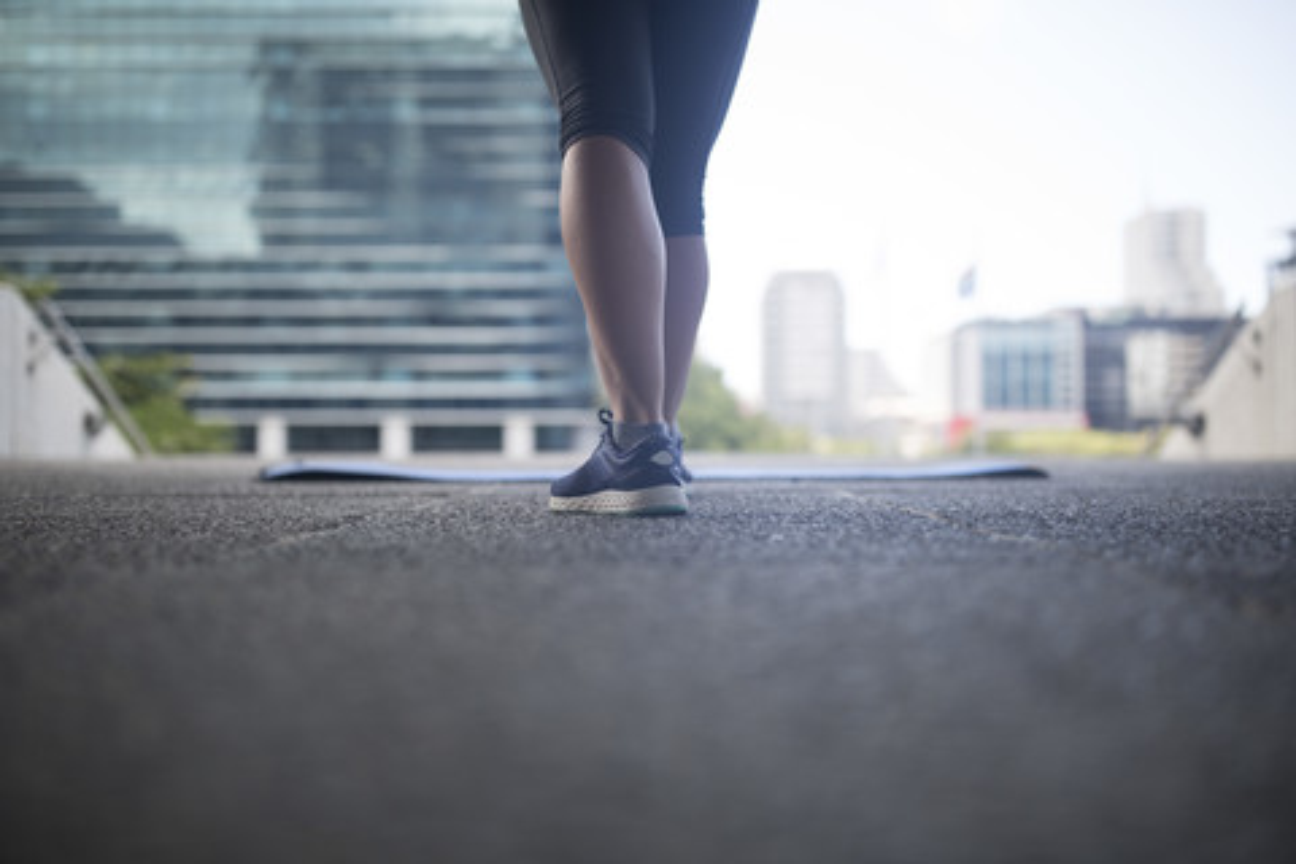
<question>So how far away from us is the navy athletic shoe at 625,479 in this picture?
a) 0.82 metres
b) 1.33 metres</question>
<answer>b)</answer>
